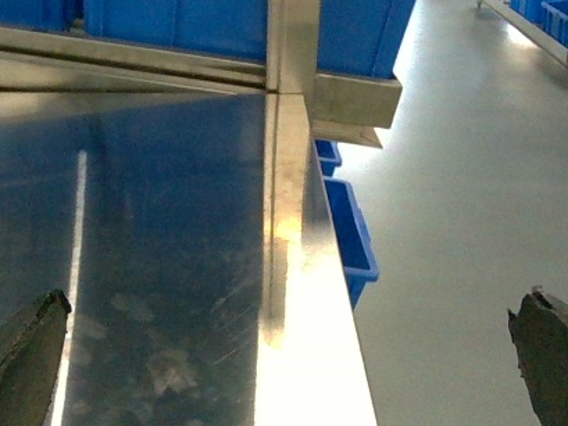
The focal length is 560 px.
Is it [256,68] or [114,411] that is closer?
[114,411]

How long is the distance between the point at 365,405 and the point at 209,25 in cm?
58.9

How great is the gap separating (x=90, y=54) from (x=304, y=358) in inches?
22.19

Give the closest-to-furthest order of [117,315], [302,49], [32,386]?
[32,386] → [117,315] → [302,49]

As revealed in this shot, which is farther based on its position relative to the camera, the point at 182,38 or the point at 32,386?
the point at 182,38

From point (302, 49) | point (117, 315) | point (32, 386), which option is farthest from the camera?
point (302, 49)

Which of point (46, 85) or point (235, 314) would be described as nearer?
point (235, 314)

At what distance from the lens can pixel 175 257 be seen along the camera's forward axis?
1.449 ft

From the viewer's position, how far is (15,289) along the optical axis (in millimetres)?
398

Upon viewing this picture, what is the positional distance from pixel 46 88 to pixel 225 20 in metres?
0.264

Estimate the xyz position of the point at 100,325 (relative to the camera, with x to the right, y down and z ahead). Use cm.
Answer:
(-12.6, 7.7, 37.5)

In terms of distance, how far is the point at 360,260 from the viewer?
1118mm

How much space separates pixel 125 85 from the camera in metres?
0.733

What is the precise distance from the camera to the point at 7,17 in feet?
2.591

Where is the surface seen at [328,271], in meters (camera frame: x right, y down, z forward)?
(0.034, 0.045, 0.440)

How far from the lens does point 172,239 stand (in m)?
0.461

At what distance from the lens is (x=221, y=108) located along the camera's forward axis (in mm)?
692

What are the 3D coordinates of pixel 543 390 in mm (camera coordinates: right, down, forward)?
(41, 29, 95)

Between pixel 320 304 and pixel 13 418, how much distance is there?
0.333 m

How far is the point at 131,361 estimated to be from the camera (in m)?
0.352

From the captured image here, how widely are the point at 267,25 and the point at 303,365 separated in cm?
47.5

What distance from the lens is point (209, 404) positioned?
0.329m
